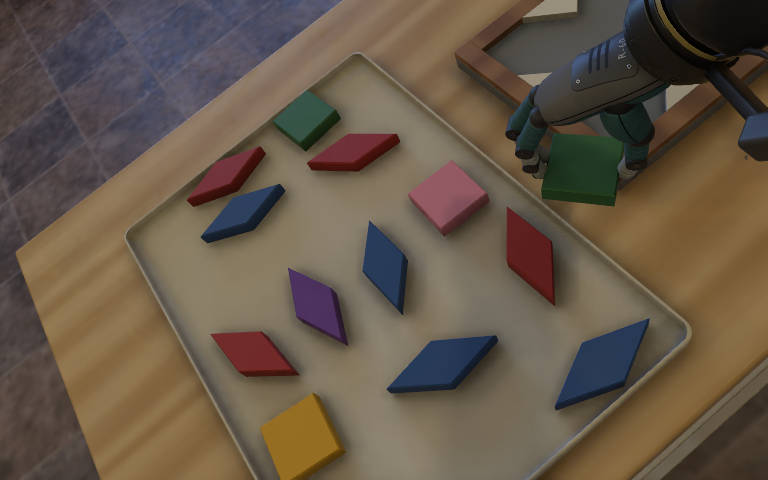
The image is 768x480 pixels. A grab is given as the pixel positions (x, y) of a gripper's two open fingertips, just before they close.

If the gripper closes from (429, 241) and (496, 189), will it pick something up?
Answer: Yes

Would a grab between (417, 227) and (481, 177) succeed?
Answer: Yes

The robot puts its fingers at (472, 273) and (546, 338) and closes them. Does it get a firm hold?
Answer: No

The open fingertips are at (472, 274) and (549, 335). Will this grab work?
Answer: No

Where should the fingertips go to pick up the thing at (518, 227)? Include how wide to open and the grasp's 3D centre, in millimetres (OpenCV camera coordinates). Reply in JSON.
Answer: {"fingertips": [[505, 283], [557, 236]], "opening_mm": 59, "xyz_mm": [121, 16, 502]}

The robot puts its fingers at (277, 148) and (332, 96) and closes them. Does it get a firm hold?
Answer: Yes

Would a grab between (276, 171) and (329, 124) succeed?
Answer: No

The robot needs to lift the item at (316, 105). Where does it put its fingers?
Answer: [[283, 147], [333, 101]]

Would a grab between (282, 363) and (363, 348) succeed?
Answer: No

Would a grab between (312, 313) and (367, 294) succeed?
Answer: No

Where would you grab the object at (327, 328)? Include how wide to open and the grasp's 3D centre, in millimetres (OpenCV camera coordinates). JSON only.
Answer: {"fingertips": [[289, 319], [350, 297]], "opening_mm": 58, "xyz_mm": [-56, 60, 537]}

